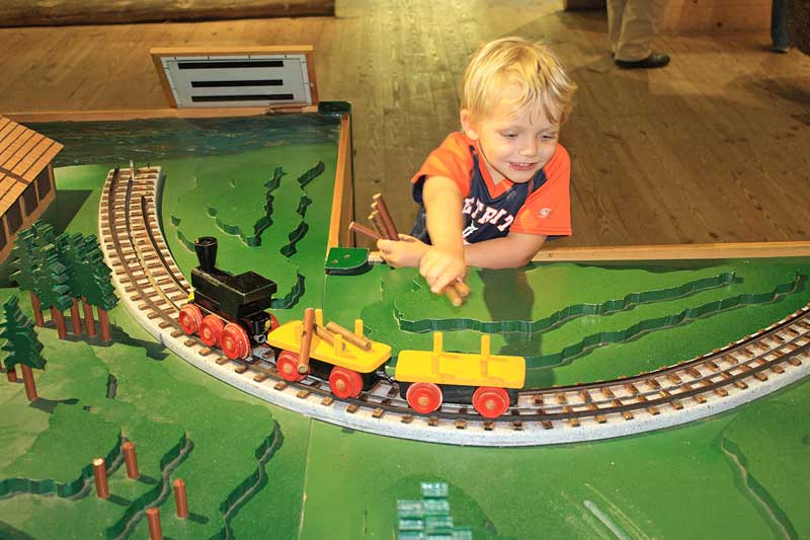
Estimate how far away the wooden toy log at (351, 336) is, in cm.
206.2
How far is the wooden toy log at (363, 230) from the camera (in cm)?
226.8
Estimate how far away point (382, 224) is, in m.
2.534
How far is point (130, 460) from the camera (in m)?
1.867
